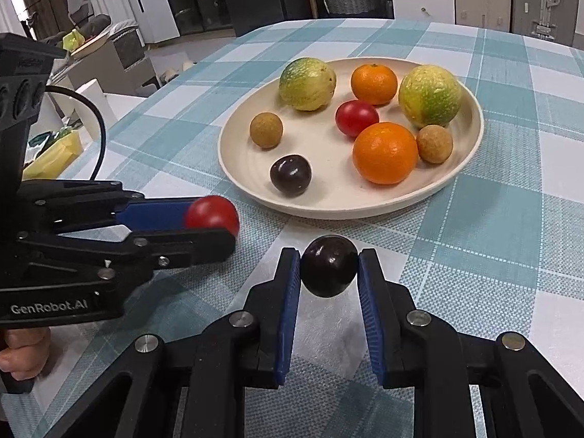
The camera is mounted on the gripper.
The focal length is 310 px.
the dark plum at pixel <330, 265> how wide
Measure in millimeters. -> 26 mm
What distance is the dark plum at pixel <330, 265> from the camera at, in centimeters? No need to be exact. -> 12 cm
